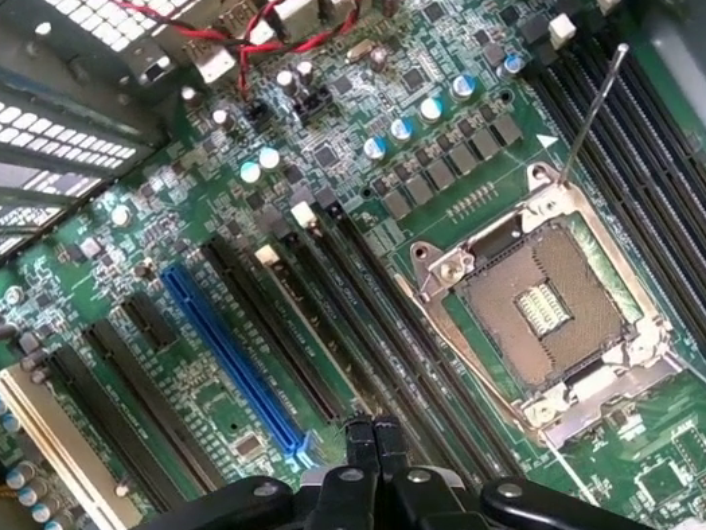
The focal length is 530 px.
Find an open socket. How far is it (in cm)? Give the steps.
Pixel: (547, 303)
Opposite edges: (464, 361), (624, 255)
Size in pixels = √((624 - 464)² + (361 - 255)²) = 192 px
True size ≈ 7.7 cm
Distance = focal length × true size / size in pixels = 530 × 7.7 / 192 = 21.3 cm
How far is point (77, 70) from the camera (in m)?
0.16
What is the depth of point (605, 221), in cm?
21.2
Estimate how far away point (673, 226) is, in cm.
20.7
